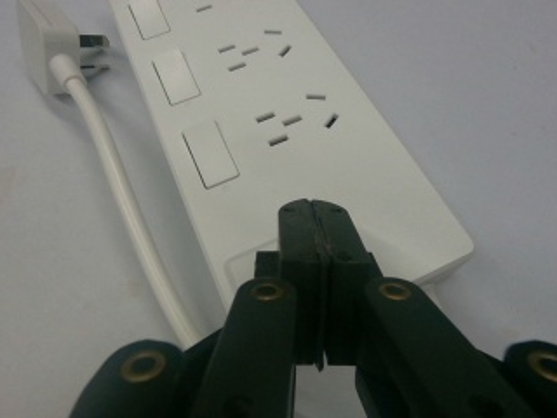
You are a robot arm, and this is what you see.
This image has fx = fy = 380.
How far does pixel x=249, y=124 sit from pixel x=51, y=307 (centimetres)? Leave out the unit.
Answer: 10.5
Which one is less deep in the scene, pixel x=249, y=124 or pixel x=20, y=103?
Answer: pixel x=249, y=124
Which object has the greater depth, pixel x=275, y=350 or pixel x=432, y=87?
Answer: pixel x=432, y=87
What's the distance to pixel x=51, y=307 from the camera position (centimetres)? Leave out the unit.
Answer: 14.5
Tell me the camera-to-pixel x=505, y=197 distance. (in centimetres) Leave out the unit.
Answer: 16.1
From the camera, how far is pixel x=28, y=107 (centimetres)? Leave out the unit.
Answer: 19.1
